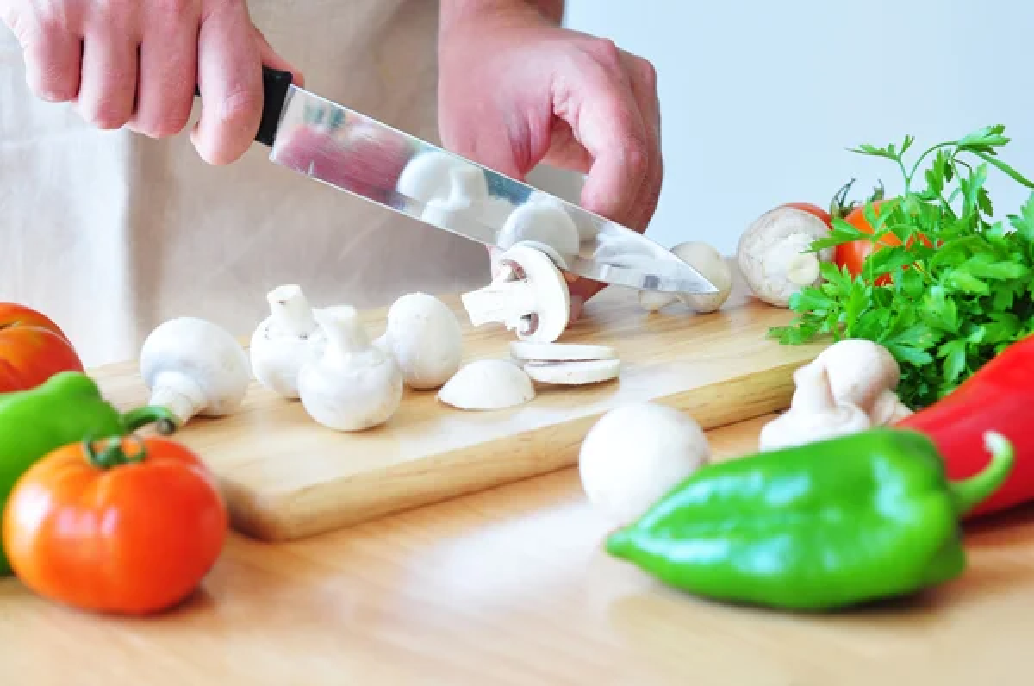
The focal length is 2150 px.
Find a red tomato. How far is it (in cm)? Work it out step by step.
Pixel: (864, 247)
Edge pixels: (848, 271), (884, 200)
Span in the image = sqrt((884 - 848)^2 + (271 - 200)^2) = 80 px
Actual span: about 3.8 cm
Depth = focal length * actual span / span in the image = 2150 * 3.8 / 80 = 102.1 cm
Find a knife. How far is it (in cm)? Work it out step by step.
Pixel: (454, 192)
Edge pixels: (262, 114), (712, 290)
Span in the image = sqrt((712 - 262)^2 + (290 - 114)^2) = 483 px
Actual span: about 22.2 cm
Depth = focal length * actual span / span in the image = 2150 * 22.2 / 483 = 98.8 cm
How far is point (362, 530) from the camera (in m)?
0.774
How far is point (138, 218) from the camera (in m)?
1.168
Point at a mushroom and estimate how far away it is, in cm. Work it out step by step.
Pixel: (638, 457)
Edge pixels: (585, 492), (695, 421)
Span in the image = sqrt((695 - 585)^2 + (492 - 421)^2) = 131 px
Actual span: about 4.5 cm
Depth = focal length * actual span / span in the image = 2150 * 4.5 / 131 = 73.9 cm
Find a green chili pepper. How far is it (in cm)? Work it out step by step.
Pixel: (814, 521)
Edge pixels: (610, 552), (1003, 480)
Span in the image = sqrt((1003 - 610)^2 + (552 - 480)^2) = 400 px
Actual span: about 12.6 cm
Depth = focal length * actual span / span in the image = 2150 * 12.6 / 400 = 67.7 cm
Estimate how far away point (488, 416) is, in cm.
84.5
